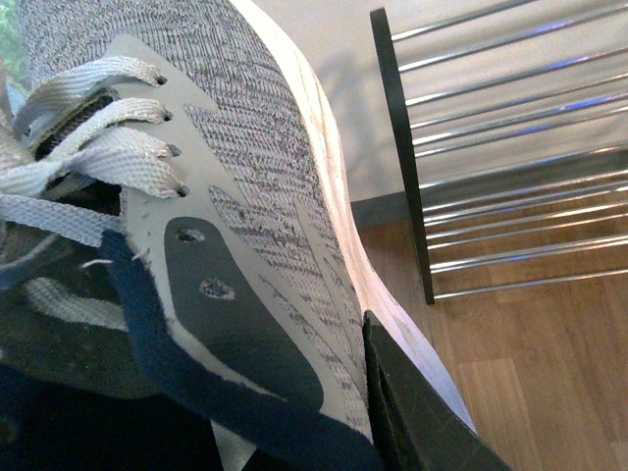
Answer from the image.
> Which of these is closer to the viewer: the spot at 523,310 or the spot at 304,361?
Closer: the spot at 304,361
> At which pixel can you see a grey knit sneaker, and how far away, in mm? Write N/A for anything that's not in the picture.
256,147, 88 millimetres
